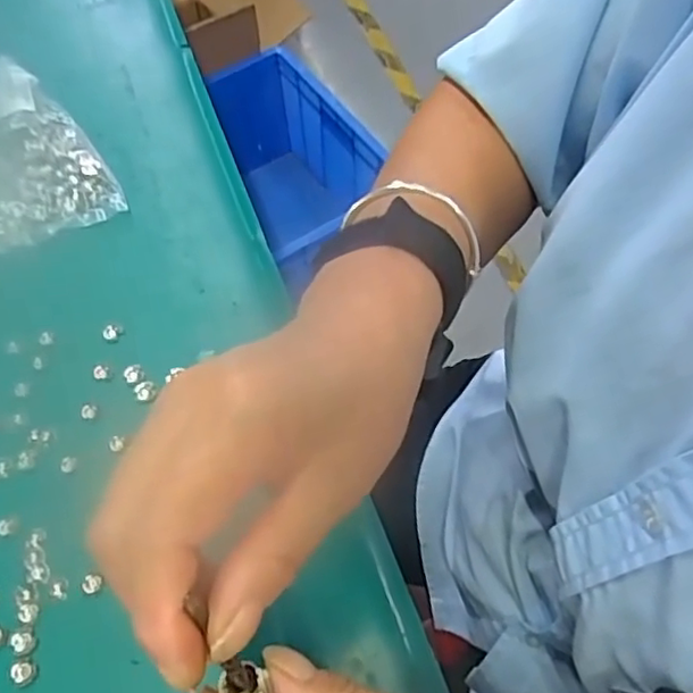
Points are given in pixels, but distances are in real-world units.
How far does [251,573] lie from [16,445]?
195 mm

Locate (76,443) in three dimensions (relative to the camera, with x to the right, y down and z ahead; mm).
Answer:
(-126, 46, 328)

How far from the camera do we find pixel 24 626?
29.0 centimetres

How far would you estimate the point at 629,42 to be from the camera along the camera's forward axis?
256mm

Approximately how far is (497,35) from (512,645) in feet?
1.091

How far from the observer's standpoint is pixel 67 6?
19.16 inches

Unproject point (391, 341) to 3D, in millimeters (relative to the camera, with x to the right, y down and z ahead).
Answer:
(15, -2, 225)

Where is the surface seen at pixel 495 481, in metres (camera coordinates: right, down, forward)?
(0.094, 0.085, 0.432)

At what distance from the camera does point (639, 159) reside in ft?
0.790

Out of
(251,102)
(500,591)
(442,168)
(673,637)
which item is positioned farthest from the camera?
(251,102)

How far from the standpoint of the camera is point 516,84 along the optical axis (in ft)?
0.979

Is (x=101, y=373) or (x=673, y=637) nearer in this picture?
(x=673, y=637)

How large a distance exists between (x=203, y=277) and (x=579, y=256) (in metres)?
0.196

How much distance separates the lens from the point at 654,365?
240mm

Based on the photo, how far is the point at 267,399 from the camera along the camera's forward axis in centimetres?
18.6

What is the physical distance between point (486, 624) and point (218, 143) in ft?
1.145

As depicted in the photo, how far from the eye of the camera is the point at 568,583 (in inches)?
11.33

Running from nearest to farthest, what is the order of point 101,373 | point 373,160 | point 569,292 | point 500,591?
point 569,292, point 101,373, point 500,591, point 373,160

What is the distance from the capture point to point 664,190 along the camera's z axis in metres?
0.233

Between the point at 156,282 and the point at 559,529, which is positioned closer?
the point at 559,529

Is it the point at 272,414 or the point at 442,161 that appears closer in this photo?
the point at 272,414

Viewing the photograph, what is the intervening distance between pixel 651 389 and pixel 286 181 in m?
1.146

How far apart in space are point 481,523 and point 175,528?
30.3 centimetres
